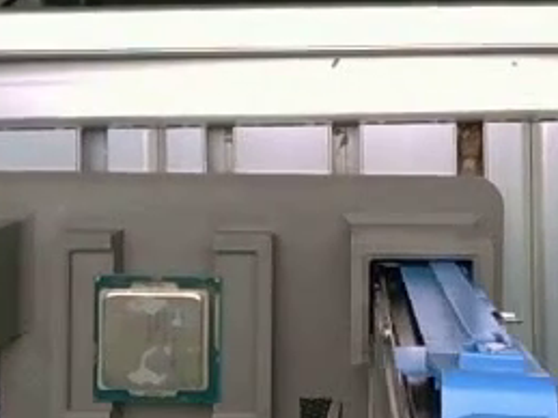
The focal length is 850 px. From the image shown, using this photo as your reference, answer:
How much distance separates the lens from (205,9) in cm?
27.2

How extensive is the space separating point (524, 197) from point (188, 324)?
111 millimetres

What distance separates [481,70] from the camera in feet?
0.87

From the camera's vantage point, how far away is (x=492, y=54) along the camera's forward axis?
26.4 cm

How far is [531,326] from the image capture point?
0.27 m

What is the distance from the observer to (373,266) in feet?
0.77

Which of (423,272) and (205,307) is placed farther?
(205,307)

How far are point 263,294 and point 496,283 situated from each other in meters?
0.07

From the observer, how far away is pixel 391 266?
0.770 feet

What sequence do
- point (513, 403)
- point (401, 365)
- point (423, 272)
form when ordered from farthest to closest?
point (423, 272) > point (401, 365) > point (513, 403)

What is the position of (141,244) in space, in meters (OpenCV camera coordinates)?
(-0.041, 0.010, 0.271)

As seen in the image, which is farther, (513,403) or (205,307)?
(205,307)

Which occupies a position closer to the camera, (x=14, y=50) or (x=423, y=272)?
(x=423, y=272)

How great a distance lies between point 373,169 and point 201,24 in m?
0.07

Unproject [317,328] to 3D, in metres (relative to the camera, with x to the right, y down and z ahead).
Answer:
(0.012, 0.036, 0.270)

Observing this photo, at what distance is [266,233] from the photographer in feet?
0.86

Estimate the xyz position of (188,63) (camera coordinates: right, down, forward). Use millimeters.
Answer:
(-29, -47, 275)

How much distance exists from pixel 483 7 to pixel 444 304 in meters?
0.12

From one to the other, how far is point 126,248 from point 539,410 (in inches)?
6.75

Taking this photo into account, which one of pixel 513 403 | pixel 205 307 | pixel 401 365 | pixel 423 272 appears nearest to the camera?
pixel 513 403

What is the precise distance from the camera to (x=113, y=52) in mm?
277

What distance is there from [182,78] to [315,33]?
0.04 meters

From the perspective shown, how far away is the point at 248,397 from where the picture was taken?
10.47 inches
